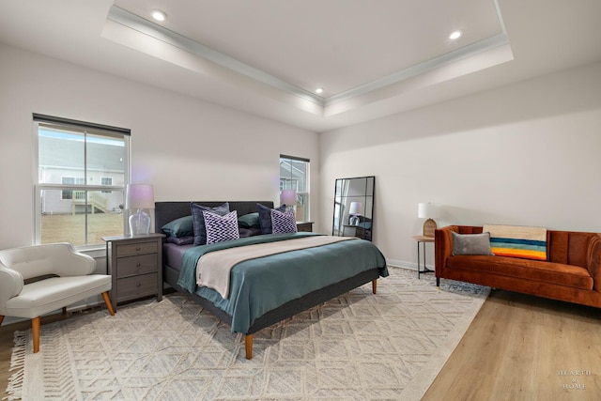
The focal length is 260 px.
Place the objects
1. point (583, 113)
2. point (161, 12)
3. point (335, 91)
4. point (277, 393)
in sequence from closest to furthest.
1. point (277, 393)
2. point (161, 12)
3. point (583, 113)
4. point (335, 91)

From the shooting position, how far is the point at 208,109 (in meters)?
4.19

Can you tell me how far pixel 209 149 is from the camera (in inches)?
166

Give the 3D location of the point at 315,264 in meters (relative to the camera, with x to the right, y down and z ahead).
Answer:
(0.15, 0.62, 2.57)

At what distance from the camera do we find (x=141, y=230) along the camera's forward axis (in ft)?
10.7

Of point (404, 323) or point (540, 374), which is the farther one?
point (404, 323)

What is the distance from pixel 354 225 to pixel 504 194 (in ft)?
8.07

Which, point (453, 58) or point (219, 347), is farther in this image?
point (453, 58)

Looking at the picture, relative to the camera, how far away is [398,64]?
3658 mm

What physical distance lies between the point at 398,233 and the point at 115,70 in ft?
15.9

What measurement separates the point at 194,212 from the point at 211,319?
1343 mm

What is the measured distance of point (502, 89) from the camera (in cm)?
374

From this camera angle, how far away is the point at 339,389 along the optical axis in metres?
1.74

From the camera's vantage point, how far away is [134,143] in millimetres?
3449

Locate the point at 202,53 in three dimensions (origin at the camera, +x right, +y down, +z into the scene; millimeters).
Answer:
(-1206, -1813, 3258)

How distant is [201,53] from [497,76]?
3753 millimetres

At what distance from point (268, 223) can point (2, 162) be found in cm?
292

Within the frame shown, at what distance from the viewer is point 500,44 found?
10.0 feet

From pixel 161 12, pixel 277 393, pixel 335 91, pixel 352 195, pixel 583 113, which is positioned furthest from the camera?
pixel 352 195

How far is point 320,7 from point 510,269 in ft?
11.5

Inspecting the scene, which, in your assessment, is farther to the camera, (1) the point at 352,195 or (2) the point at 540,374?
(1) the point at 352,195

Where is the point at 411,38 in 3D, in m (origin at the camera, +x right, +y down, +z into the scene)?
(1.28, -1.87, 3.05)

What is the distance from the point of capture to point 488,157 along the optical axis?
12.7ft
